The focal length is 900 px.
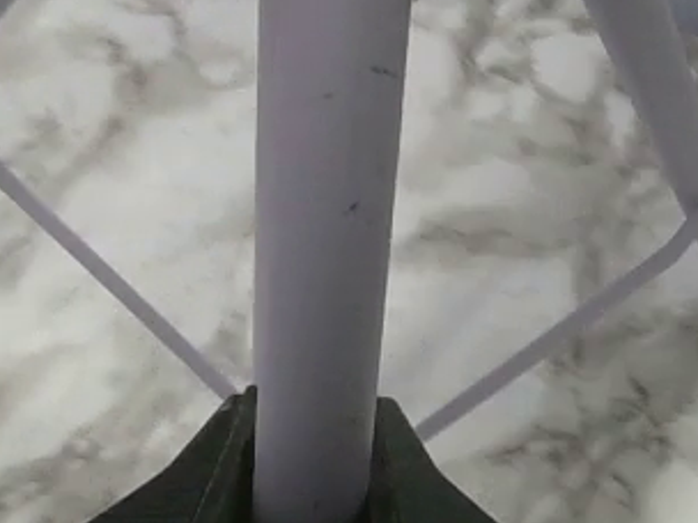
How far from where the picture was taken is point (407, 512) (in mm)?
92

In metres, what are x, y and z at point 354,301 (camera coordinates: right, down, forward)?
(0.001, 0.005, 0.101)

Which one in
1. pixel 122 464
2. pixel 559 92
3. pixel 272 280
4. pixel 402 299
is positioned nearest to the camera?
pixel 272 280

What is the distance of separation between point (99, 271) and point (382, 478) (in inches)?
10.49

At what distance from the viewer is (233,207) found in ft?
1.258

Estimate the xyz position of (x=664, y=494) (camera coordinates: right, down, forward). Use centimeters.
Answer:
(11.6, 8.5, 32.5)

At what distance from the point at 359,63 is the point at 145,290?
0.272 m

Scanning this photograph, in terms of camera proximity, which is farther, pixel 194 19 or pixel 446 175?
pixel 194 19

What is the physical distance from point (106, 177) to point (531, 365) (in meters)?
0.193

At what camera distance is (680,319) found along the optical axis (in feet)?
1.228

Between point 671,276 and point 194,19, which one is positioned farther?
point 194,19

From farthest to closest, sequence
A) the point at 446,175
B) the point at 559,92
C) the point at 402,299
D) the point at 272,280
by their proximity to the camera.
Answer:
1. the point at 559,92
2. the point at 446,175
3. the point at 402,299
4. the point at 272,280

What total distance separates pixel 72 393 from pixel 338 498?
23.9cm

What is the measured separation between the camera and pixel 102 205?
1.235 feet

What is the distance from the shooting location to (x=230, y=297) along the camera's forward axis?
355 mm

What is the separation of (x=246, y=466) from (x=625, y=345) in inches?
11.12

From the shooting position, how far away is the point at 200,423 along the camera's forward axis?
1.051 ft

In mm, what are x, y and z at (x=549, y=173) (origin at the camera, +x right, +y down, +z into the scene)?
(93, -41, 418)

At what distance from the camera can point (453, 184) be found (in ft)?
1.331

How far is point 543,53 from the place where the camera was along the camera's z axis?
0.469m

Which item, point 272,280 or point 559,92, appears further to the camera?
point 559,92

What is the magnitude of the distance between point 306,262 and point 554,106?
0.371m

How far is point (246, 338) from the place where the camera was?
1.133 ft
